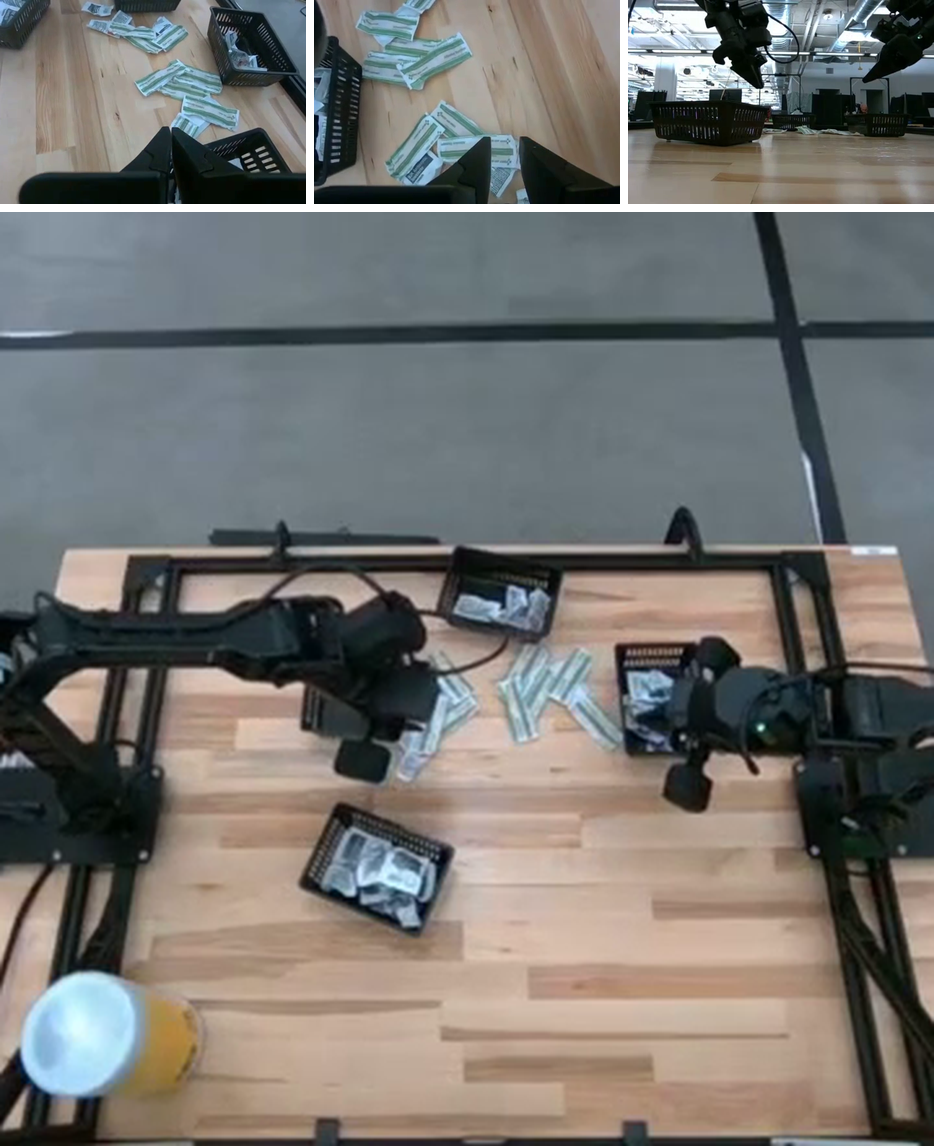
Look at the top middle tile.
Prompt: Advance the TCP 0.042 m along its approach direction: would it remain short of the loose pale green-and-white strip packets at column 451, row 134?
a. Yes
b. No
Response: a.

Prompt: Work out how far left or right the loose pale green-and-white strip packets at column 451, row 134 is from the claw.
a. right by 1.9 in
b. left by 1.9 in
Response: b.

